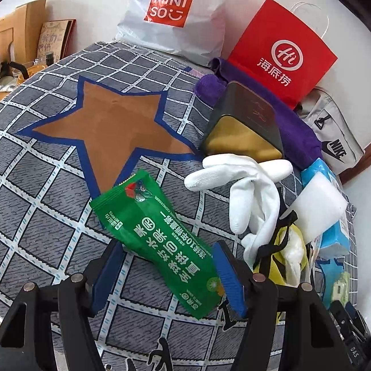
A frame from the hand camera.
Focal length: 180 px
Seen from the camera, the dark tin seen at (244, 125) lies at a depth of 150 mm.
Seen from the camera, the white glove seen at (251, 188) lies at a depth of 143 mm.
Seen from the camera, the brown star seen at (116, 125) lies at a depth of 162 mm.
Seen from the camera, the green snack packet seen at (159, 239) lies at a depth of 120 mm.
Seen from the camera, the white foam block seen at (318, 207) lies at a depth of 135 mm.
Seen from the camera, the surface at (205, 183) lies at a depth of 143 mm.
